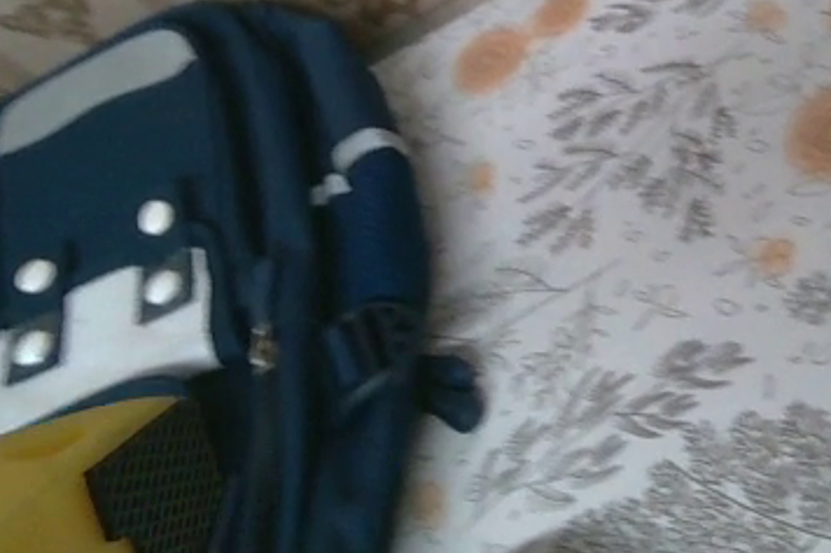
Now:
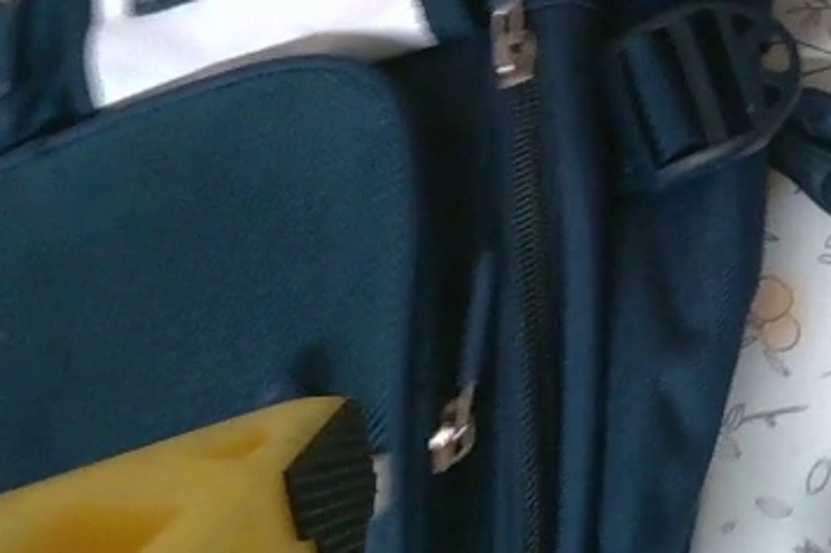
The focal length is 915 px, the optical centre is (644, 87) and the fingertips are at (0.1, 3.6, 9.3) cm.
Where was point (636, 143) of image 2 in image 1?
[332, 392]
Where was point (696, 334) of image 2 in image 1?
[359, 490]
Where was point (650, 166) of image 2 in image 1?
[338, 401]
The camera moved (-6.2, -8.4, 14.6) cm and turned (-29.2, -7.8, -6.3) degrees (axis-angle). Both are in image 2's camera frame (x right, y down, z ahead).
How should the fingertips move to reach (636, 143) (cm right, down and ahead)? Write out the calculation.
Match in image 1: (332, 392)
Lens distortion: small
Corrected for the turn = (332, 392) rotated by (29.2, 7.8, 6.3) degrees = (470, -116)
Parallax in y = -116 - 143 = -259 px
Pixels from centre = -116 - 87 = -203 px
Depth = (focal length * move down - pixels from centre * move ahead) / parallax = (915 * (-8.4) - (-203) * 14.6) / (-259) = (-7686 - (-2963.8)) / (-259) = -4722.2 / (-259) = 18.2 cm
Right of the camera = (x - centre x) * depth / focal length = (636 - 644) * 18.2 / 915 = -0.2 cm
Down from the camera = (y - centre y) * depth / focal length = (143 - 87) * 18.2 / 915 = 1.1 cm
Offset = (right, down, depth) - fingertips = (-0.2, 1.1, 18.2) - (0.1, 3.6, 9.3) = (-0.3, -2.5, 8.9) cm
Would the fingertips close on that exact spot? no
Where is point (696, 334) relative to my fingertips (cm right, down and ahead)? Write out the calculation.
Match in image 1: (359, 490)
Lens distortion: small
Corrected for the turn = (359, 490) rotated by (29.2, 7.8, 6.3) degrees = (495, -27)
Parallax in y = -27 - 334 = -361 px
Pixels from centre = -27 - 87 = -114 px
Depth = (focal length * move down - pixels from centre * move ahead) / parallax = (915 * (-8.4) - (-114) * 14.6) / (-361) = (-7686 - (-1664.4)) / (-361) = -6021.6 / (-361) = 16.7 cm
Right of the camera = (x - centre x) * depth / focal length = (696 - 644) * 16.7 / 915 = 0.9 cm
Down from the camera = (y - centre y) * depth / focal length = (334 - 87) * 16.7 / 915 = 4.5 cm
Offset = (right, down, depth) - fingertips = (0.9, 4.5, 16.7) - (0.1, 3.6, 9.3) = (0.8, 0.9, 7.4) cm
Would the fingertips close on that exact spot? no
